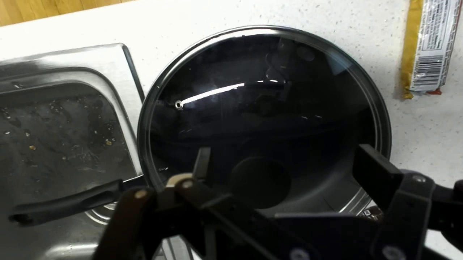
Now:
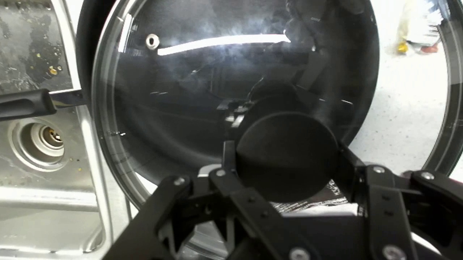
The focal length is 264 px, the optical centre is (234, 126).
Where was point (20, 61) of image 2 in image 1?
[81, 139]
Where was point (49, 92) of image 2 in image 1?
[123, 181]
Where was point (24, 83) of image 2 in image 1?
[87, 156]
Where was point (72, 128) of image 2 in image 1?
hidden
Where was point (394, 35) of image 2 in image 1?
[398, 83]
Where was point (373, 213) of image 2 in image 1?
on the gripper
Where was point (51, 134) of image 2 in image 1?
hidden
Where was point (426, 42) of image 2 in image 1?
[428, 89]
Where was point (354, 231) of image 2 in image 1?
on the gripper
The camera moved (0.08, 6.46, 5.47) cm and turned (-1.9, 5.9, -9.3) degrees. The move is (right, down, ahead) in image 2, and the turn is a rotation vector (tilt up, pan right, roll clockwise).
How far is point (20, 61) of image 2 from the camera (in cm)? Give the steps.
Same point in image 1: (81, 139)
Lens distortion: small
Corrected for the turn = (81, 139) rotated by (1.9, -5.9, 9.3) degrees = (43, 102)
Parallax in y = 102 - 61 = 41 px
Pixels from centre = 102 - 126 = -24 px
Depth = (focal length * move down - pixels from centre * move ahead) / parallax = (264 * 6.46 - (-24) * 5.47) / 41 = (1705.44 - (-131.28)) / 41 = 1836.72 / 41 = 44.8 cm
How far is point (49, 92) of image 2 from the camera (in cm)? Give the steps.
Same point in image 1: (123, 181)
Lens distortion: small
Corrected for the turn = (123, 181) rotated by (1.9, -5.9, 9.3) degrees = (83, 153)
Parallax in y = 153 - 92 = 61 px
Pixels from centre = 153 - 126 = 27 px
Depth = (focal length * move down - pixels from centre * move ahead) / parallax = (264 * 6.46 - 27 * 5.47) / 61 = (1705.44 - 147.69) / 61 = 1557.75 / 61 = 25.5 cm
